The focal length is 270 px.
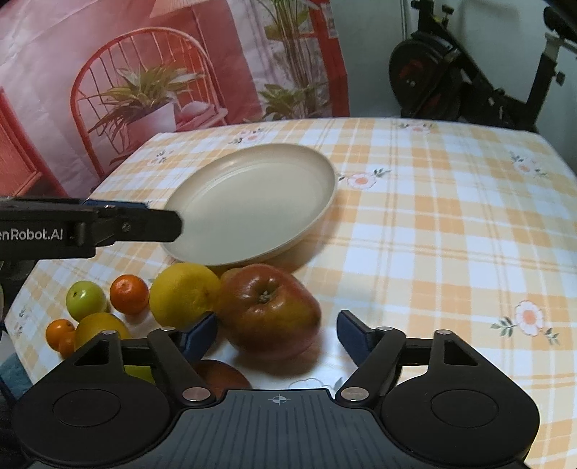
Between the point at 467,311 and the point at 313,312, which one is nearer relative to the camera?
the point at 313,312

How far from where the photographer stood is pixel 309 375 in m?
0.162

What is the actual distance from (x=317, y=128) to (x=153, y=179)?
0.950 ft

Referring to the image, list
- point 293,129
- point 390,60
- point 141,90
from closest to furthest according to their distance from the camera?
point 293,129 → point 141,90 → point 390,60

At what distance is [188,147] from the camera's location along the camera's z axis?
476 mm

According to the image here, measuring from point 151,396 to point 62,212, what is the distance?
0.217 ft

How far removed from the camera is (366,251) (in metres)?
0.215

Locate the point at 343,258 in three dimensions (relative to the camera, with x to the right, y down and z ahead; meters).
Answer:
(0.055, 0.005, 0.217)

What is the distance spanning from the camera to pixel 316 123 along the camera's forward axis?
0.409 meters

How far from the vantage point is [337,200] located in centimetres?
26.6

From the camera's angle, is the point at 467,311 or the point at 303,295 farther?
the point at 467,311

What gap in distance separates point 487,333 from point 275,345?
0.149 meters

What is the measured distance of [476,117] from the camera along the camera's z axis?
0.794 m

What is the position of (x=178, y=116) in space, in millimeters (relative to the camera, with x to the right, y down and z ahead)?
(-277, -385, 658)

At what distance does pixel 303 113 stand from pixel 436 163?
719 millimetres

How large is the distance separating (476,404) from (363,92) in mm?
1538

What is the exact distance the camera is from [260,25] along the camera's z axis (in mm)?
598

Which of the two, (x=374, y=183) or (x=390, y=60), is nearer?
(x=374, y=183)

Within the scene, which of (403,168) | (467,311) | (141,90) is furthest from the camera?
(141,90)

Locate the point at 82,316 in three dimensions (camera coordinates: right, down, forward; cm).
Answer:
(-19.5, 6.4, 21.4)

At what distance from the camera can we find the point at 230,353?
0.187 metres

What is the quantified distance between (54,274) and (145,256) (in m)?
0.222

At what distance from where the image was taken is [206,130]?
0.520 m
